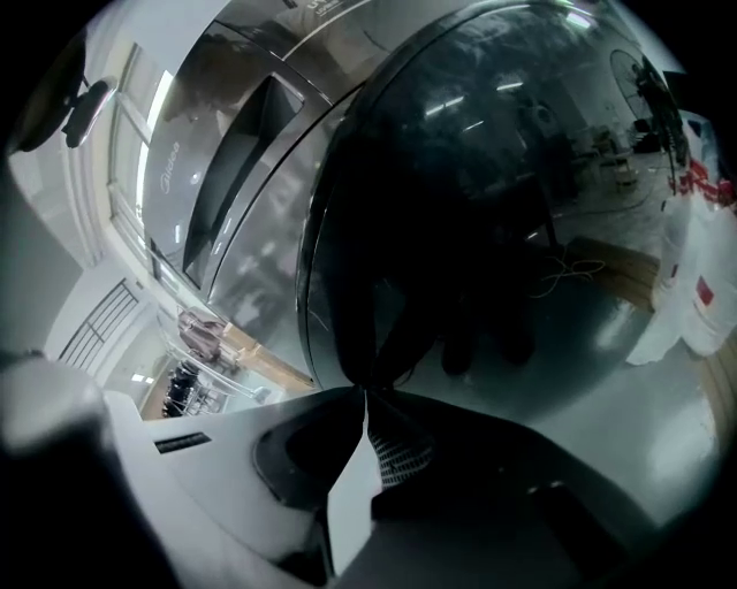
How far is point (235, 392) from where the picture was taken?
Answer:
That's 2.044 metres.
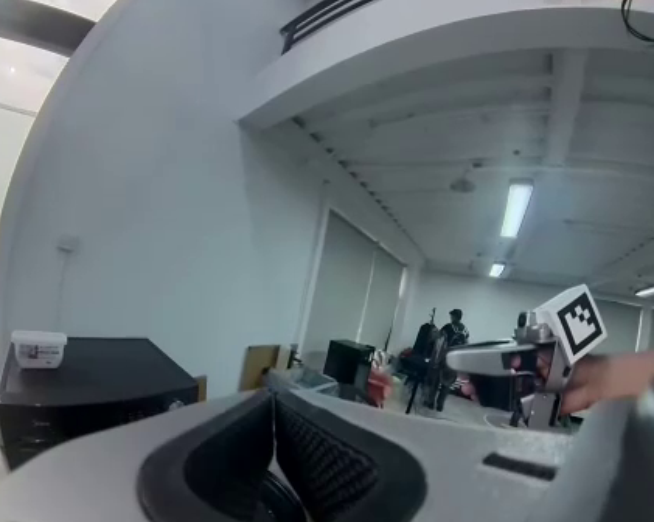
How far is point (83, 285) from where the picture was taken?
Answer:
That's 0.806 metres.
